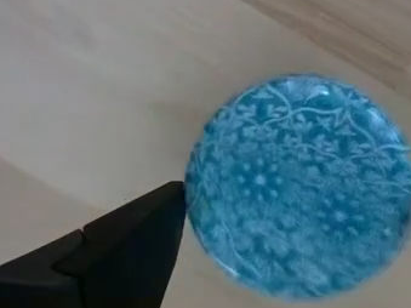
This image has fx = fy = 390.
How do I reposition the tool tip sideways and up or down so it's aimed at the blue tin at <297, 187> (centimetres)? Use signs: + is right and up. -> [-0.2, +0.6]
